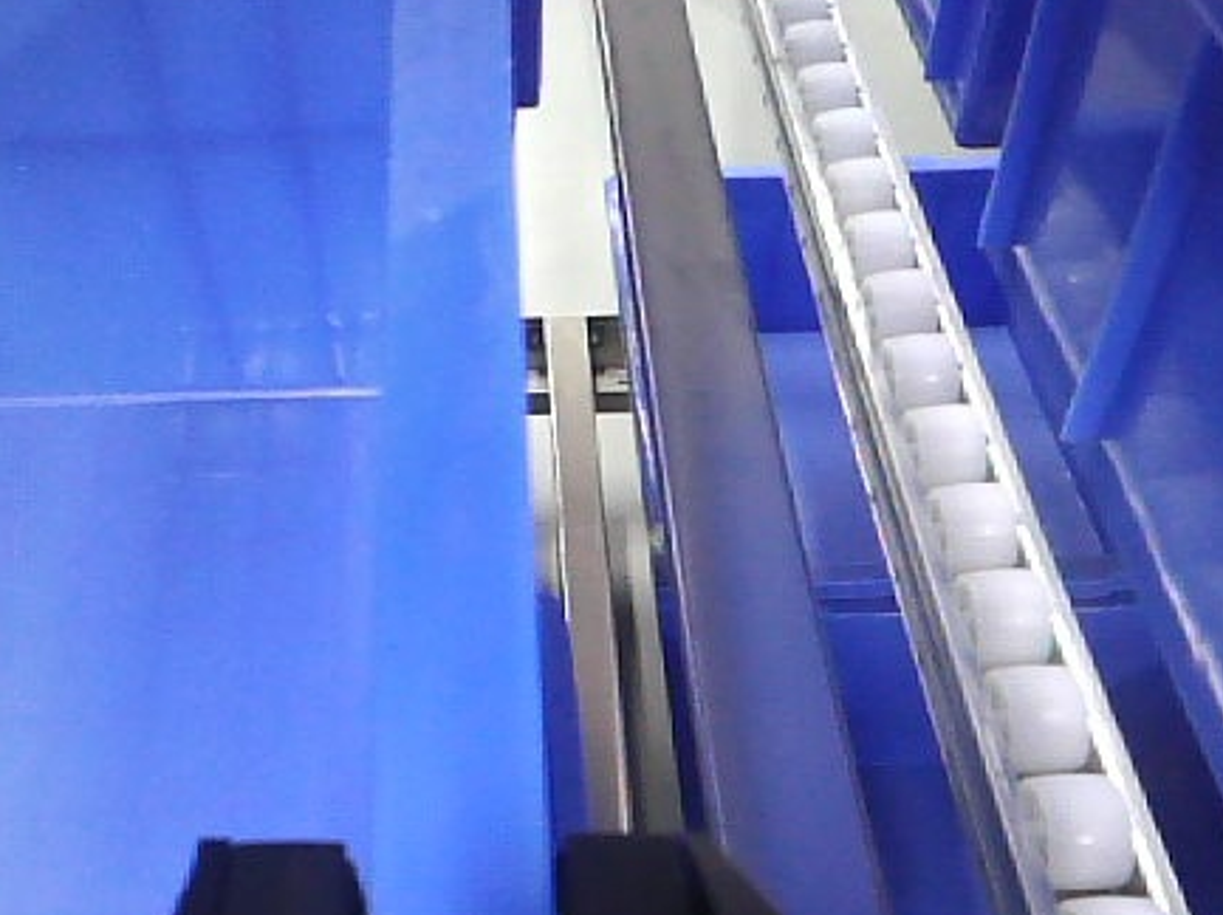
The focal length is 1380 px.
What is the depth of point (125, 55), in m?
0.274
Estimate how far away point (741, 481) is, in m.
0.384
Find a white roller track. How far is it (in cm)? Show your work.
Location: (981, 597)
Edge pixels: (922, 631), (1059, 579)
Span in the image = sqrt((1059 - 922)^2 + (631 - 579)^2) = 147 px
Physical span ≈ 4.2 cm
Distance from the camera = focal length * physical span / span in the image = 1380 * 4.2 / 147 = 39.4 cm
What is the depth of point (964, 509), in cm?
44.7
